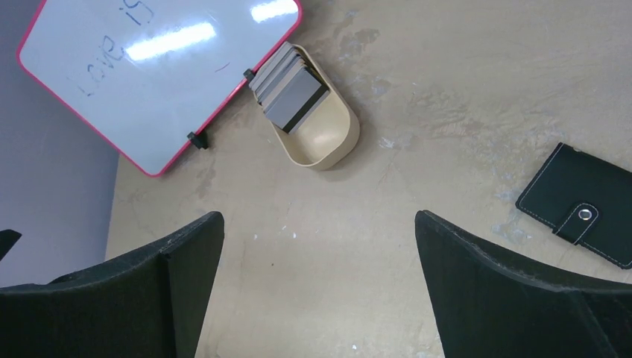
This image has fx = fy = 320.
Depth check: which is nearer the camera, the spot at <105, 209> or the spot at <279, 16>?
The spot at <279, 16>.
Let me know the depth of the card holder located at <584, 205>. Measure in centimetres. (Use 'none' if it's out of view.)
About 29.8 cm.
